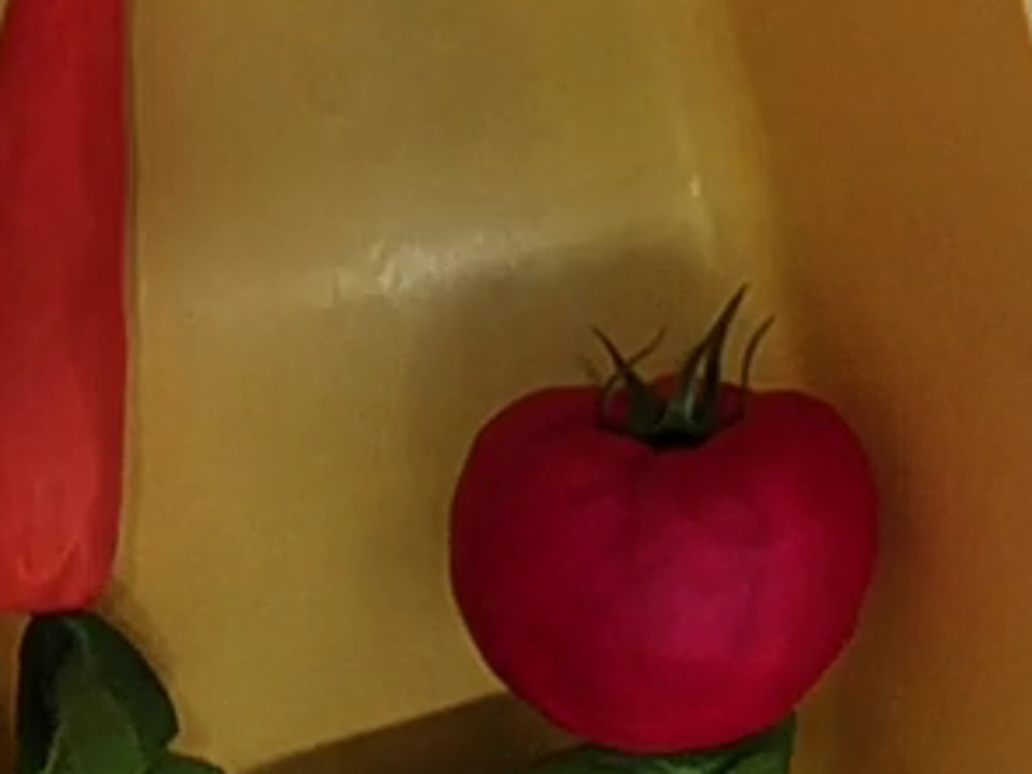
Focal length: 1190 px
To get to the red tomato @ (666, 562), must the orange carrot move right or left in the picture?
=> right
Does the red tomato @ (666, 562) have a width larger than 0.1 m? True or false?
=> false
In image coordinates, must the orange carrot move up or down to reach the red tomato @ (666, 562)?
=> down
